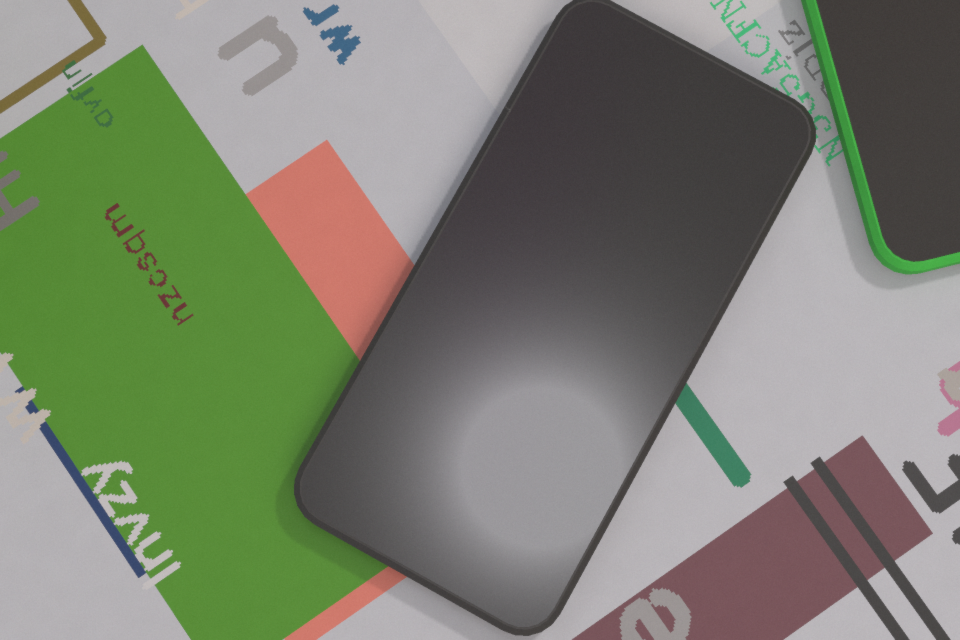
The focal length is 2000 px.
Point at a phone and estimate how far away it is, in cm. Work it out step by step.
Position in the image: (555, 315)
Endpoints: (408, 577), (705, 51)
Apparent size = sqrt((705 - 408)**2 + (577 - 51)**2) = 604 px
Physical size ~ 14.3 cm
Distance from the camera = focal length * physical size / apparent size = 2000 * 14.3 / 604 = 47.4 cm
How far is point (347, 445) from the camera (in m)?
0.46
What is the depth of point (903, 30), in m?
0.48
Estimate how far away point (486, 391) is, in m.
0.47
